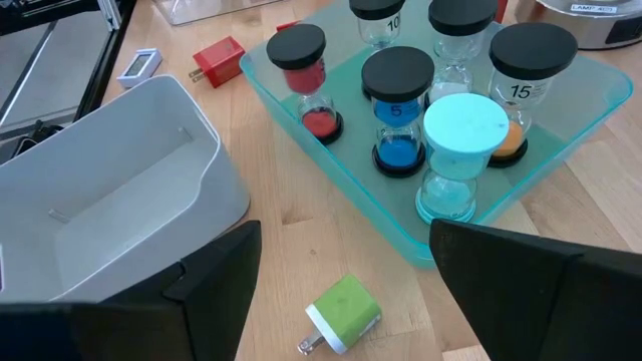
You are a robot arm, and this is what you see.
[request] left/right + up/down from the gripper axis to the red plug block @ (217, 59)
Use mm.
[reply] 135 millimeters to the left, 53 millimeters up
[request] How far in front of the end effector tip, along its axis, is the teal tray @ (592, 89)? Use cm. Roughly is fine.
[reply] 14 centimeters
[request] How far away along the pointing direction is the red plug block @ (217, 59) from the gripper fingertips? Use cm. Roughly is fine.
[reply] 32 centimeters
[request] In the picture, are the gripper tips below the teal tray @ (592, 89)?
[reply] yes
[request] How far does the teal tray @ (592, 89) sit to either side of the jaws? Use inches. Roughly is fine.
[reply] 7 inches to the right
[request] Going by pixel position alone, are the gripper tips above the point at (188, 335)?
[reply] yes
